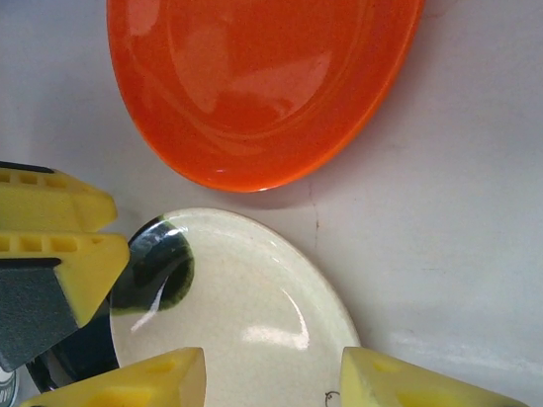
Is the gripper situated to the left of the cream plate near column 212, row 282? No.
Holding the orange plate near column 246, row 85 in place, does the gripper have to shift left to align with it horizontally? Yes.
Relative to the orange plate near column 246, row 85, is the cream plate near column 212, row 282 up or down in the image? down
